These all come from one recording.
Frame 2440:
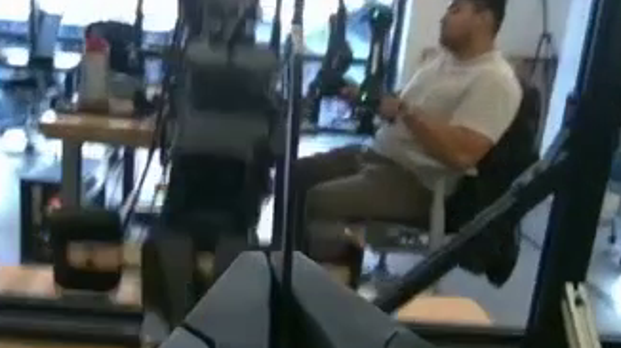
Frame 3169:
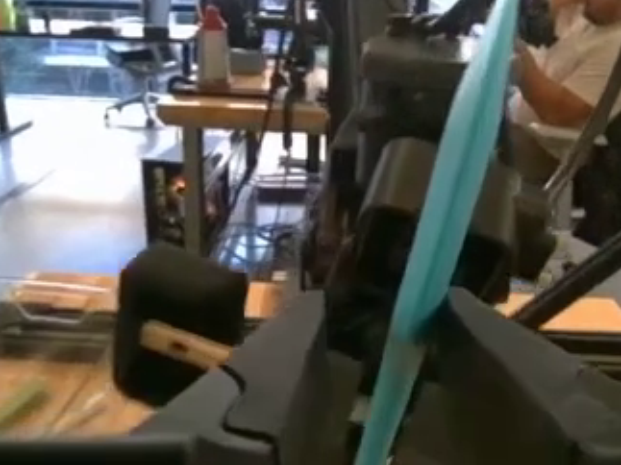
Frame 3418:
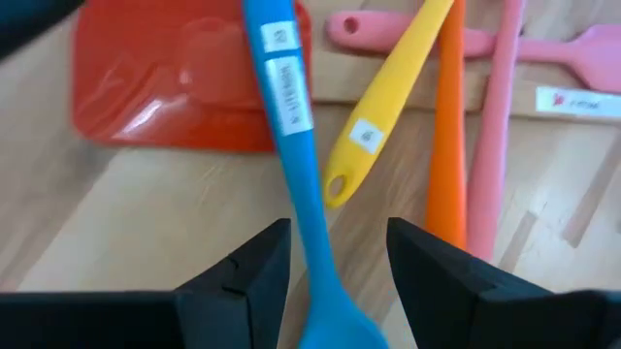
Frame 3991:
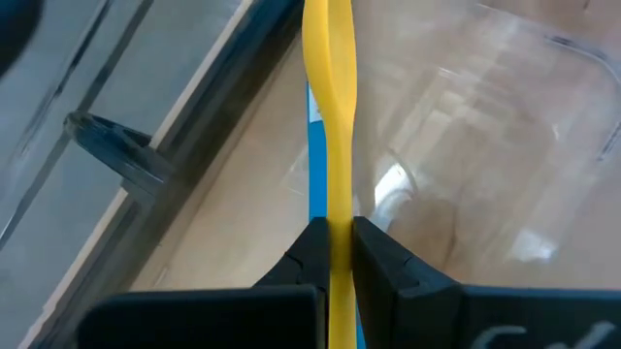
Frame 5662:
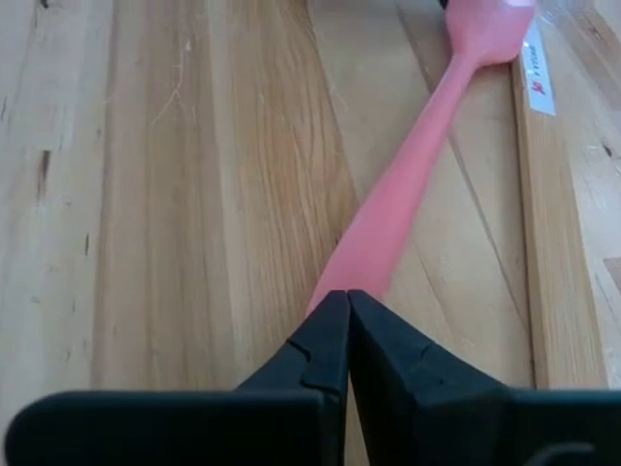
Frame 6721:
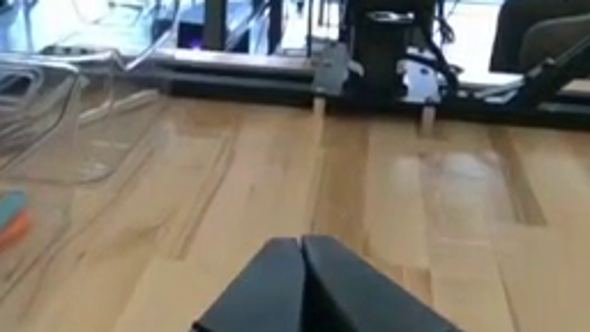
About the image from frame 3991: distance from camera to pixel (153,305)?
0.1 ft

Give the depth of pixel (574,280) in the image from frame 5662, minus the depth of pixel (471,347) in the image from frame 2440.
-1.8 ft

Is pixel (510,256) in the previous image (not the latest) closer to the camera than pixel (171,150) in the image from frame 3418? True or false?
false

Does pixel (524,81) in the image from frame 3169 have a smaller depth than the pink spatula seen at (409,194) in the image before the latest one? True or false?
false

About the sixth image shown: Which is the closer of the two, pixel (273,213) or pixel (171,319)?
pixel (171,319)

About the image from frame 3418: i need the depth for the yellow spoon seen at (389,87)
0.4 ft

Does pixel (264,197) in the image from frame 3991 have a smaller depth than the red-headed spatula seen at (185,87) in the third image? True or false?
false

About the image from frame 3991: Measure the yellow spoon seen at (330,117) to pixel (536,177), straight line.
0.3 ft

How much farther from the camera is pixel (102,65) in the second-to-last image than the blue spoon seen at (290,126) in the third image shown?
0.1 ft

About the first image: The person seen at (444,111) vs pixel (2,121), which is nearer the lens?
the person seen at (444,111)

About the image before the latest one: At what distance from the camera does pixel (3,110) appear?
0.4 ft

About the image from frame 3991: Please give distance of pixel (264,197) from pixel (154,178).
0.2 ft

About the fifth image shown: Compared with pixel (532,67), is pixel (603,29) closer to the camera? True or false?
false

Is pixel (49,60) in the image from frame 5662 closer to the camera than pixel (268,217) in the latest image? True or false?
true

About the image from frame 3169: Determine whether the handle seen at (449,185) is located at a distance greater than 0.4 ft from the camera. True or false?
false

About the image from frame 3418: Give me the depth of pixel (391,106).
0.4 ft

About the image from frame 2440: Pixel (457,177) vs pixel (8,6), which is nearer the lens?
pixel (457,177)

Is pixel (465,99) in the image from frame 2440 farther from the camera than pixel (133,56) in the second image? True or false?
false

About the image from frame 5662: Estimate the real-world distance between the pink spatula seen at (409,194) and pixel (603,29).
0.6 ft

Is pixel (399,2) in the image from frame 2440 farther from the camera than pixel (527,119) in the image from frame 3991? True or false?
true

